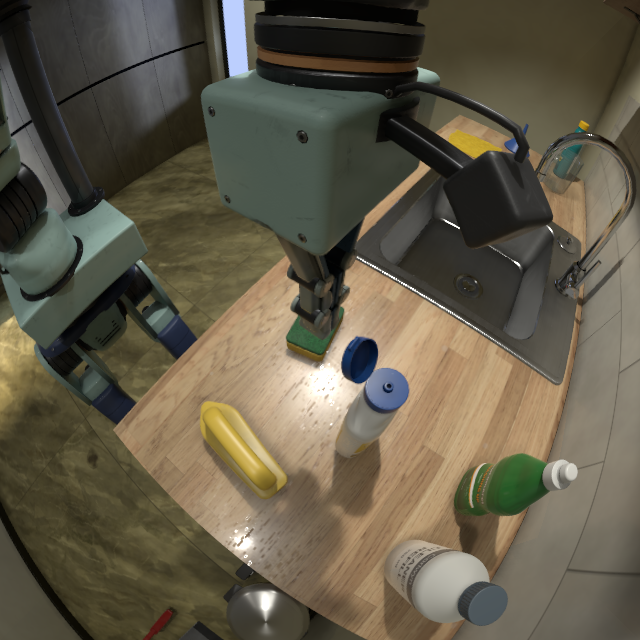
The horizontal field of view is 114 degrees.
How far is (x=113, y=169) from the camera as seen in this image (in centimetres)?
204.9

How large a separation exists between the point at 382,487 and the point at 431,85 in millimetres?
457

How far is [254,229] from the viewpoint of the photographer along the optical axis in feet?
6.41

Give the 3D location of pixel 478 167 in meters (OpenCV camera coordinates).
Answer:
(0.044, -0.042, 0.075)

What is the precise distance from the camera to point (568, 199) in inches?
33.10

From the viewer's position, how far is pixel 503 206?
72 millimetres

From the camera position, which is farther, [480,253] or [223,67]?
[223,67]

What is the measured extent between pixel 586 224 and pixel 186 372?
46.76 inches

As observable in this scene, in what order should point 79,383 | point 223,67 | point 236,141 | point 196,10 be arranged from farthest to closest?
point 223,67 → point 196,10 → point 79,383 → point 236,141

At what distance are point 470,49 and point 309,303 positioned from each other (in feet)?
5.95

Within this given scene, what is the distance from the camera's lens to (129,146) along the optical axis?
80.57 inches

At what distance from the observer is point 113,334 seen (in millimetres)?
624

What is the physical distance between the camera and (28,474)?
1.06 metres

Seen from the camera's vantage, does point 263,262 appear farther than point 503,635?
Yes

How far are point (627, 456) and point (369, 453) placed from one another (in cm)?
36.0

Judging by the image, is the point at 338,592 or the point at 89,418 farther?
the point at 89,418

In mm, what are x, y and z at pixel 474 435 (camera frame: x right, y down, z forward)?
(244, 183, 448)

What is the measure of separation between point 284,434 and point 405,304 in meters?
0.31

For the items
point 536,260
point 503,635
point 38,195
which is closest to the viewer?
point 503,635

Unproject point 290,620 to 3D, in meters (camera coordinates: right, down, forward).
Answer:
(-0.085, 0.863, 0.638)

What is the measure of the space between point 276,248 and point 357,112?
184.4 cm

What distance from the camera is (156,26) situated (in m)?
1.49

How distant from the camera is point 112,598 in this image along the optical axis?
0.83 meters
